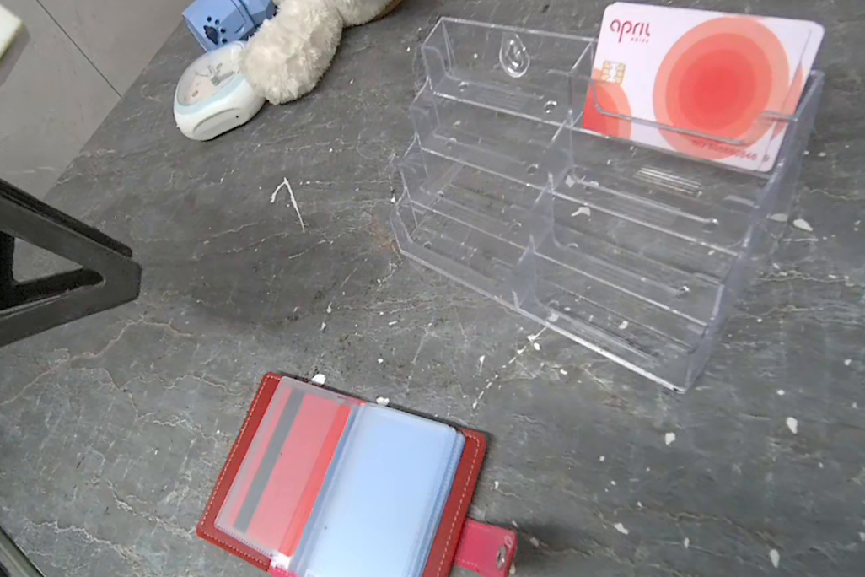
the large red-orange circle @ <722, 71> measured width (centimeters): 4.8
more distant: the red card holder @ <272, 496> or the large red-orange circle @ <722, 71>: red card holder
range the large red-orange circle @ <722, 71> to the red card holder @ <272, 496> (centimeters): 30.5
